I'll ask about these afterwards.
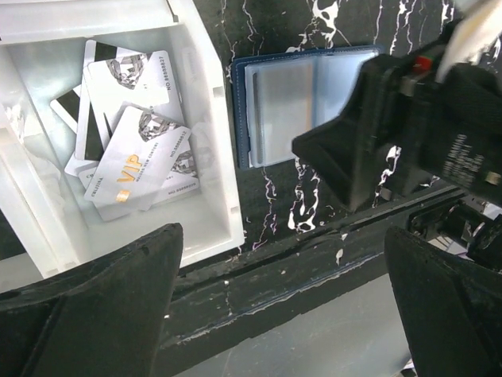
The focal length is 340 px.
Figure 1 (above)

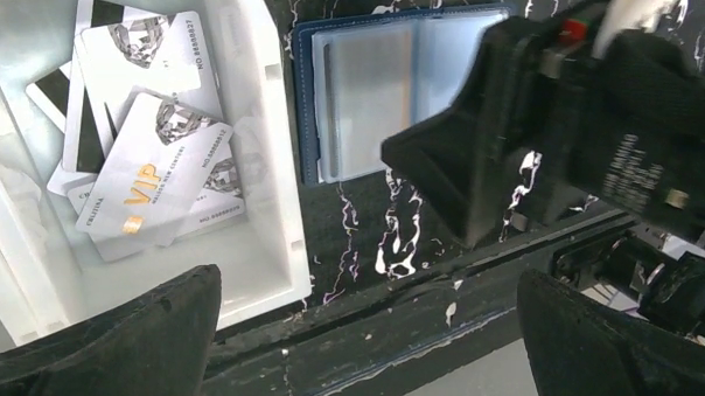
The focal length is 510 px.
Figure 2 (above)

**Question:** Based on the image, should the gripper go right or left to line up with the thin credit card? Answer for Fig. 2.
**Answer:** Left

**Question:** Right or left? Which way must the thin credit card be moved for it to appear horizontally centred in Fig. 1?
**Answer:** Right

